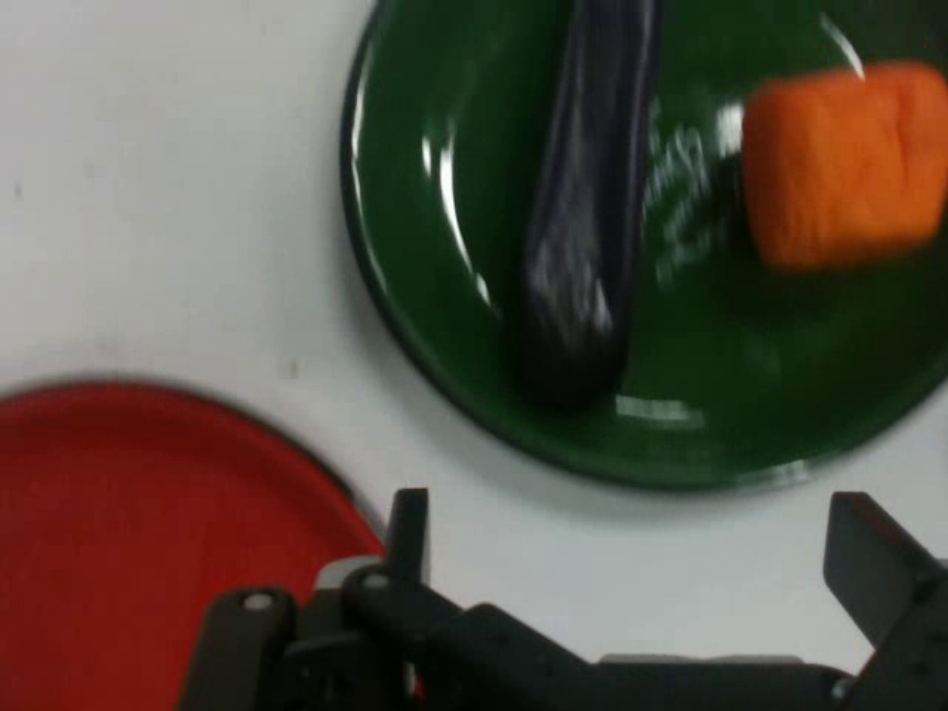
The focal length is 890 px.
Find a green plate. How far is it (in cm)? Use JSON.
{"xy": [430, 224], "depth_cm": 30.4}
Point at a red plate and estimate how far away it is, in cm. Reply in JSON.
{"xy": [147, 535], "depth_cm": 31.1}
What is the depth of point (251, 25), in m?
0.32
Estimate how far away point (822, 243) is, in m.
0.26
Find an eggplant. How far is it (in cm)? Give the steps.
Position in the image: (578, 252)
Endpoints: (533, 196), (642, 207)
Size in pixels = sqrt((642 - 533)^2 + (207 - 196)^2) = 110 px
Actual size ≈ 3.4 cm
Depth = focal length * actual size / size in pixels = 890 * 3.4 / 110 = 27.5 cm
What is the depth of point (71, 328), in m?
0.32
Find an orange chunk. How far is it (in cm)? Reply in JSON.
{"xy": [845, 163], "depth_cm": 25.3}
